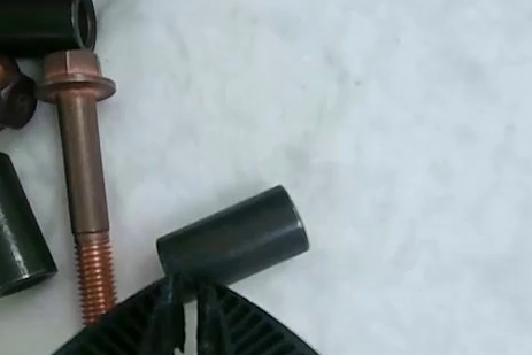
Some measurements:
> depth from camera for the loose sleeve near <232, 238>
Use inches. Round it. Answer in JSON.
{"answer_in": 5}
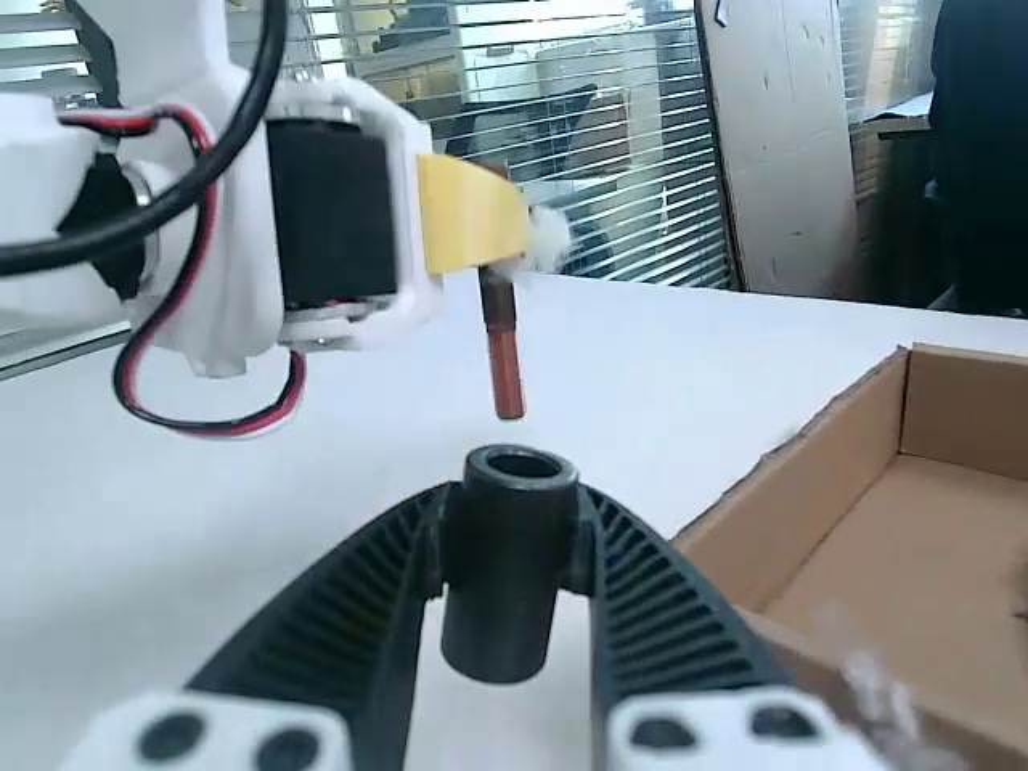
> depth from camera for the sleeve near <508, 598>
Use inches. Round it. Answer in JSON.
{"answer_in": 5}
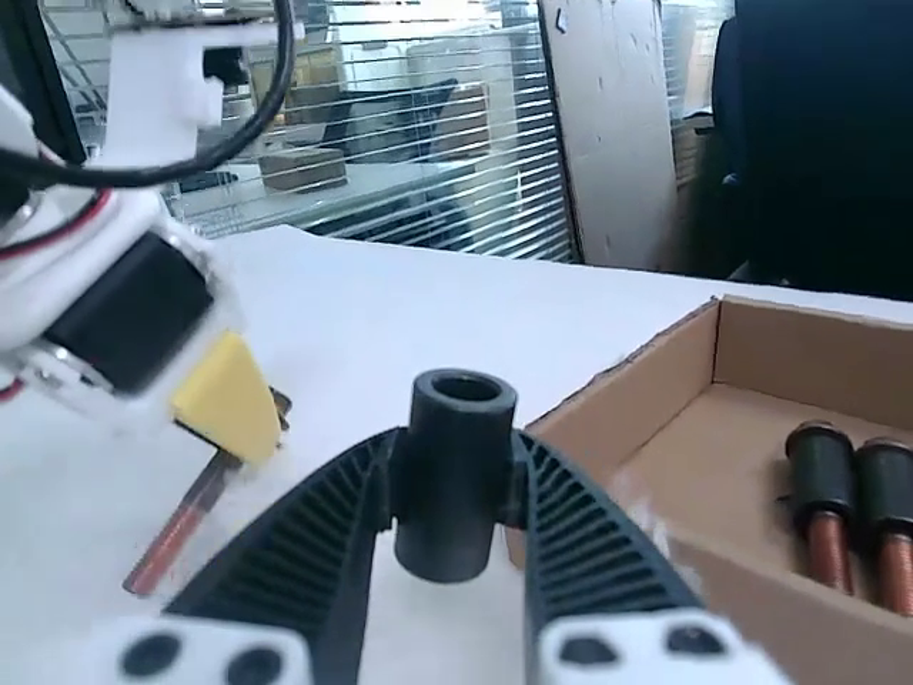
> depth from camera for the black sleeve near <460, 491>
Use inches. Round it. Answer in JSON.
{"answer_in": 4}
